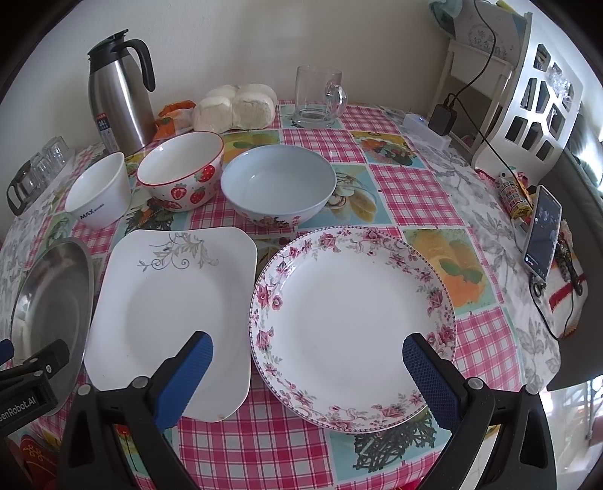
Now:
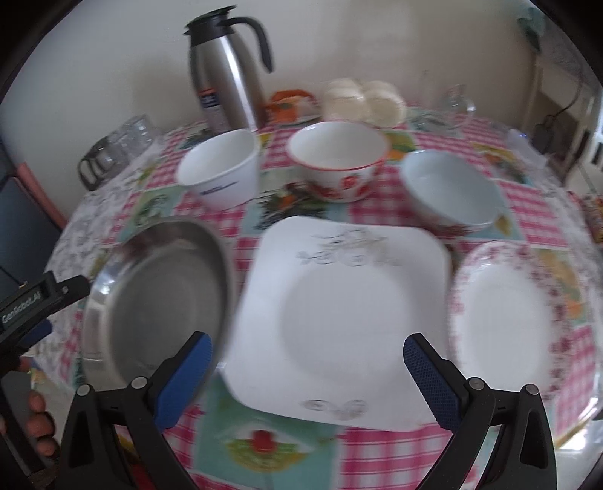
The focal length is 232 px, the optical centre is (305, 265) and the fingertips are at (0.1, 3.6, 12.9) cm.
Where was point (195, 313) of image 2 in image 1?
[78, 323]
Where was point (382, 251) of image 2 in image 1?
[202, 253]
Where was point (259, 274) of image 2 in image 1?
[109, 284]
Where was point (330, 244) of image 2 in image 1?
[162, 251]
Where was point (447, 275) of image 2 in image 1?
[258, 269]
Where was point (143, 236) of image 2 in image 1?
[45, 258]
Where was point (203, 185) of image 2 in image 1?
[79, 210]
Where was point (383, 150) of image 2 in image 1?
[215, 155]
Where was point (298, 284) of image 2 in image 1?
[139, 289]
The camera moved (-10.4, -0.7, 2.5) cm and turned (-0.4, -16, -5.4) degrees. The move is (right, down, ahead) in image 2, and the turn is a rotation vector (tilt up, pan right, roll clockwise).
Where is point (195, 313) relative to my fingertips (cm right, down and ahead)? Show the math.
In image 1: (78, 323)
Lens distortion: too large to triangulate
Estimated depth ≈ 20.6 cm
Right of the camera ≈ -10.9 cm
Down from the camera ≈ 4.7 cm
From the fingertips = (right, down, depth) - fingertips = (-10.9, 4.7, 20.6) - (0.1, 3.6, 12.9) = (-11.0, 1.1, 7.7) cm
Would closing now pinch that exact spot? no
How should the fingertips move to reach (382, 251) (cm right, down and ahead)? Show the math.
In image 1: (202, 253)
Lens distortion: too large to triangulate
Estimated depth ≈ 19.9 cm
Right of the camera ≈ 6.9 cm
Down from the camera ≈ -1.3 cm
From the fingertips = (right, down, depth) - fingertips = (6.9, -1.3, 19.9) - (0.1, 3.6, 12.9) = (6.8, -4.9, 7.0) cm
Would closing now pinch that exact spot? no
